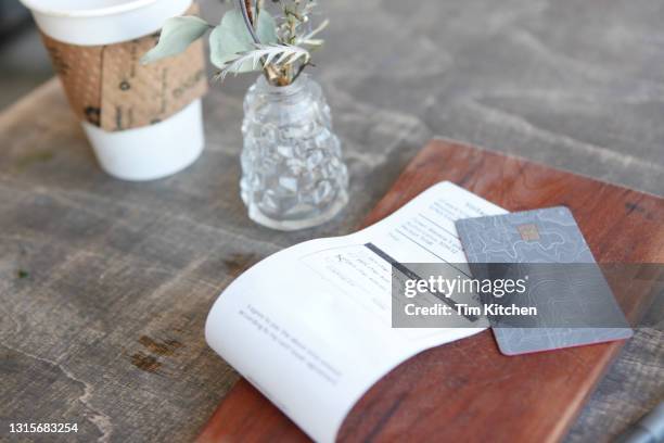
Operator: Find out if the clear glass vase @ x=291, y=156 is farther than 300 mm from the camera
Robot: yes
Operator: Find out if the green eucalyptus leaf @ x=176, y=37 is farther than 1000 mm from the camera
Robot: no
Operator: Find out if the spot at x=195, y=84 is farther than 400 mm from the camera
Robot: yes
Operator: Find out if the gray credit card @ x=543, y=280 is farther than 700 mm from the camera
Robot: no
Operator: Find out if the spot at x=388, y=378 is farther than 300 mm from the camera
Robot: yes
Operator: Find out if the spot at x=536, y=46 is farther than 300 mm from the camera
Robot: yes
